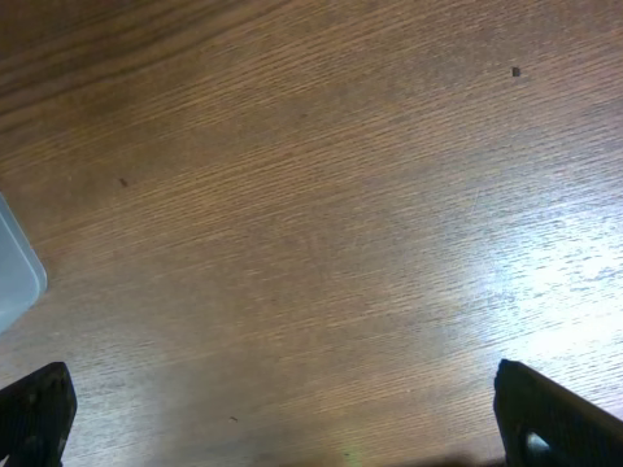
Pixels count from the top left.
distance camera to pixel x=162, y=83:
227 millimetres
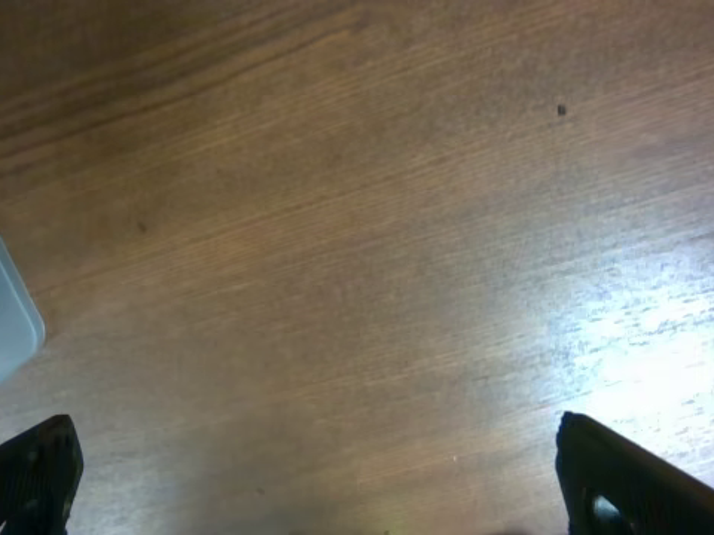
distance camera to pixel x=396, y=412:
282 millimetres
